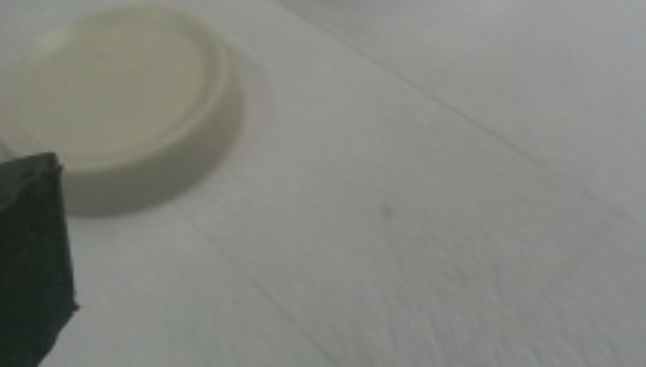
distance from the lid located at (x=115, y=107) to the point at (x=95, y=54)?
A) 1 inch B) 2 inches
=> A
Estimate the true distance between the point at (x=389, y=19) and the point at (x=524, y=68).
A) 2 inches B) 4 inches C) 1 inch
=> A
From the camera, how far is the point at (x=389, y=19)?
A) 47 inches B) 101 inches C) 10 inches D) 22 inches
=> C
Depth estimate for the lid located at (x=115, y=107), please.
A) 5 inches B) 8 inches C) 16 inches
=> B
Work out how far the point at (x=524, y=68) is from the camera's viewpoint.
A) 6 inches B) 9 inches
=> B
